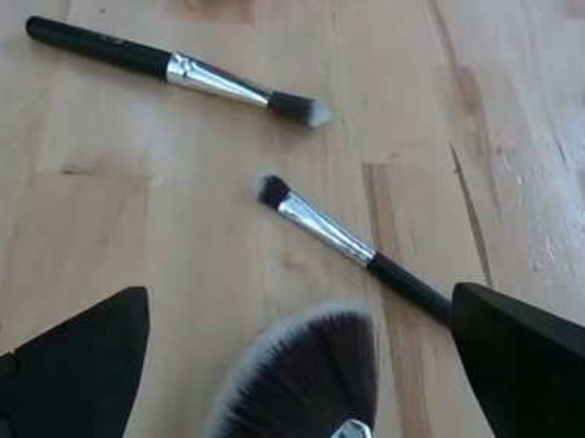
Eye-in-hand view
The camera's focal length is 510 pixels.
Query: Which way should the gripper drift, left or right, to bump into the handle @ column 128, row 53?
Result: Left
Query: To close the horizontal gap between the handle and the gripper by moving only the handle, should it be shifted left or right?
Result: Right
